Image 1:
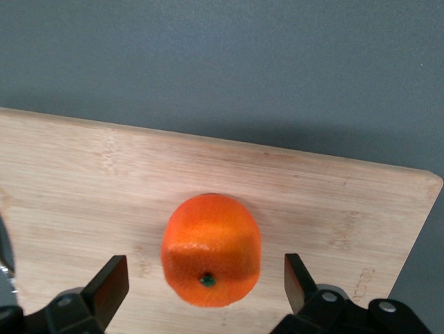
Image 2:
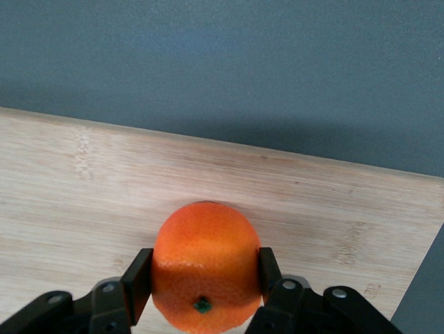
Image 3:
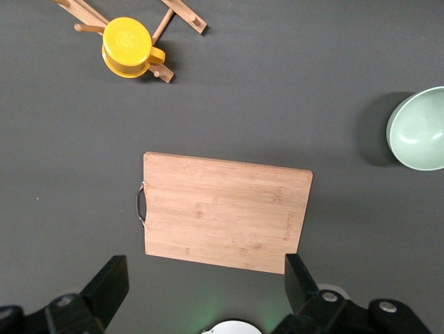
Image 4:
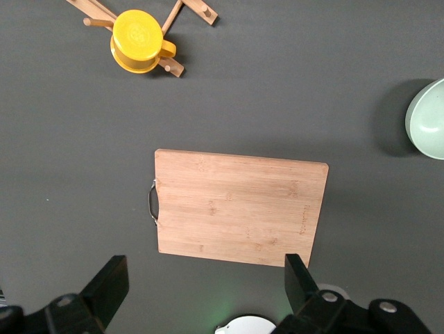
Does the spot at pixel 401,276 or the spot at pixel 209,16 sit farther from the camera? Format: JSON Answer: {"result": "spot at pixel 401,276"}
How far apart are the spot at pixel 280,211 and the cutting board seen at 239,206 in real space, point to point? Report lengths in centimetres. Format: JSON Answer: {"result_cm": 8.2}
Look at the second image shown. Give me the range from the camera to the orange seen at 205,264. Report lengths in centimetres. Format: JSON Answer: {"result_cm": 13.1}
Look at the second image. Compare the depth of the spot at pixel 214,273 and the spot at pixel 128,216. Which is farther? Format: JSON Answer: {"result": "spot at pixel 128,216"}
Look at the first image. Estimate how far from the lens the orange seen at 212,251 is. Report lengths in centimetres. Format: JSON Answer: {"result_cm": 15.4}
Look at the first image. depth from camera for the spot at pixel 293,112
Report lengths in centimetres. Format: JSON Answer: {"result_cm": 18.8}
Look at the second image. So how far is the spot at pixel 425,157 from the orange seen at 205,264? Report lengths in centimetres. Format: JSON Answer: {"result_cm": 15.9}
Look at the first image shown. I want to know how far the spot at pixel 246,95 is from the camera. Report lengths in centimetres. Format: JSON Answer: {"result_cm": 18.6}
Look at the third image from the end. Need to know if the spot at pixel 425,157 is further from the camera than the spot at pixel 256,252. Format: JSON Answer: {"result": true}
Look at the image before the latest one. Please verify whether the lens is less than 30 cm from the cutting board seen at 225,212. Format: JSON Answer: {"result": false}
